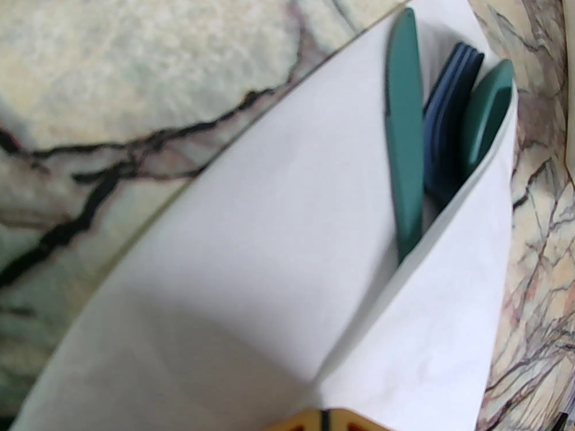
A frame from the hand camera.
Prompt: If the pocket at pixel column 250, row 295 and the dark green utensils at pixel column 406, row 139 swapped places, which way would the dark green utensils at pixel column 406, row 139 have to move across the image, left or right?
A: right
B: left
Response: B

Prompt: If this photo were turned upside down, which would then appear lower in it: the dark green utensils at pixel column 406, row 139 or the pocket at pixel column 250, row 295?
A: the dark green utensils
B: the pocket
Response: A

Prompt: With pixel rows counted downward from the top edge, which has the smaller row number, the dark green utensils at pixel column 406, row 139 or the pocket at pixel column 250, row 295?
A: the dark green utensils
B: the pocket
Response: A

